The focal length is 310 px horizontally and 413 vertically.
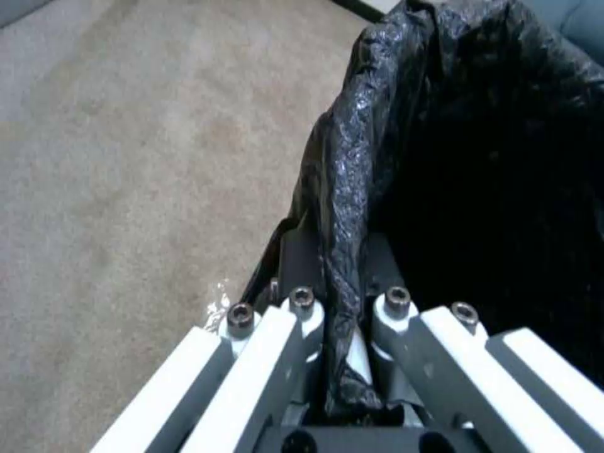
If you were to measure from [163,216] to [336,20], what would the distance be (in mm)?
1058

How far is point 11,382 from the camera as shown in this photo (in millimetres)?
318

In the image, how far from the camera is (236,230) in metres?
0.53

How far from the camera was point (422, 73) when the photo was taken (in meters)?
0.15

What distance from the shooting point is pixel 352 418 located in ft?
0.27

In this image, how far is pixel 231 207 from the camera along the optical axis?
54.8 centimetres

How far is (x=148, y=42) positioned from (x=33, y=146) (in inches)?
13.43

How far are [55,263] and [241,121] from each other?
408mm

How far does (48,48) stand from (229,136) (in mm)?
355

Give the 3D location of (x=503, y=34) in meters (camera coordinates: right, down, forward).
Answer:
(0.103, -0.074, 0.158)

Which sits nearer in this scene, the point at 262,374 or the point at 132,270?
the point at 262,374

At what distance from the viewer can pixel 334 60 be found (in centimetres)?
105.3

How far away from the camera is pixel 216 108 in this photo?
0.68m

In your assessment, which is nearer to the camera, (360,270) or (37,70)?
(360,270)

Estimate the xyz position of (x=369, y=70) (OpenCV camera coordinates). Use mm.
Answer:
(25, -44, 115)

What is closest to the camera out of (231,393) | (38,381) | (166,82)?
(231,393)

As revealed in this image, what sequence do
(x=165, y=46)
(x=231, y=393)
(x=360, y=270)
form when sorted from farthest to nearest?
(x=165, y=46) > (x=360, y=270) > (x=231, y=393)

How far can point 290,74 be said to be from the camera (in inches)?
34.83

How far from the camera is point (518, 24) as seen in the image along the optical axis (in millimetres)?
156

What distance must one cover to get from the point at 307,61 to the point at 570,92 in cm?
87.7

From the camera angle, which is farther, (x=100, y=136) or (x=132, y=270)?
(x=100, y=136)

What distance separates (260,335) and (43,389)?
380 mm

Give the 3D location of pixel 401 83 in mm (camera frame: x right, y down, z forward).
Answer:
(43, -47, 135)
